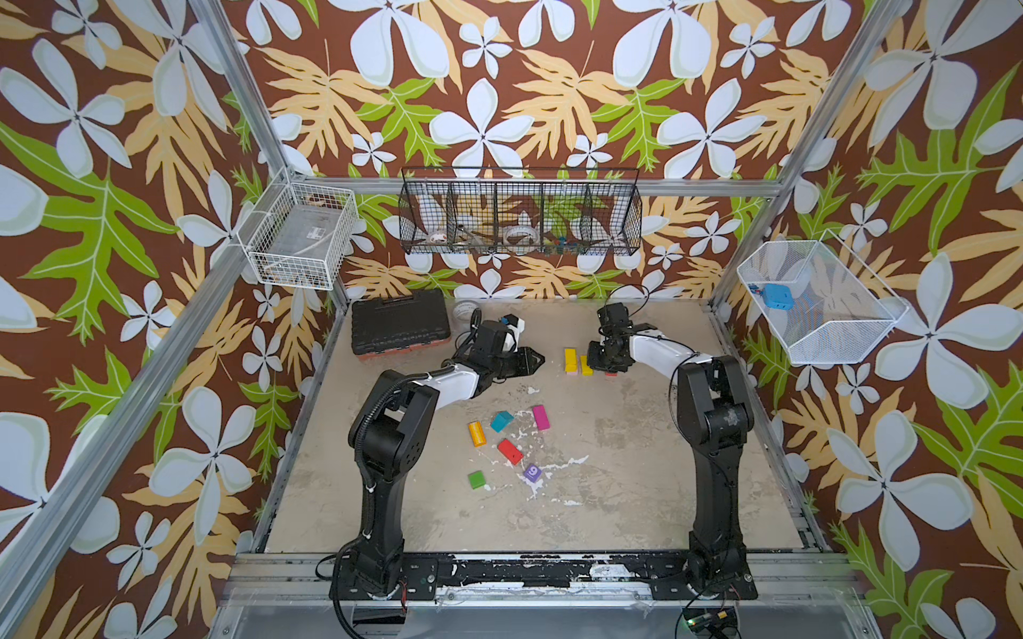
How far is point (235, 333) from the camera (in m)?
0.775
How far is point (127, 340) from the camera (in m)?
0.548
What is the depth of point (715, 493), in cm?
62.1
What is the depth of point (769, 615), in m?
0.724
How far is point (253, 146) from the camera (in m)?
0.841
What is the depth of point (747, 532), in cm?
82.0
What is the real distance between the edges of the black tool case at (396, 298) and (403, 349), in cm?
18.0
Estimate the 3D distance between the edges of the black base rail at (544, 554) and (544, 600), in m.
0.078
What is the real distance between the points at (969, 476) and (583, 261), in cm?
85.7
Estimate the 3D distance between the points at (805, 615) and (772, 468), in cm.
29.1
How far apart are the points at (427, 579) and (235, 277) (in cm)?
68.0
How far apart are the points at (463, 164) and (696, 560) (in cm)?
93.8
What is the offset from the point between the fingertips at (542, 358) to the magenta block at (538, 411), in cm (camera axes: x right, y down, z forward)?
-0.8, 13.2, 0.1
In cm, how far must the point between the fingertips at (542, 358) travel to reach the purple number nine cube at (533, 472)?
27.2
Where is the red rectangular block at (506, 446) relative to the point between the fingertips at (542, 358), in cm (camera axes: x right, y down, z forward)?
-8.9, 20.8, -4.5
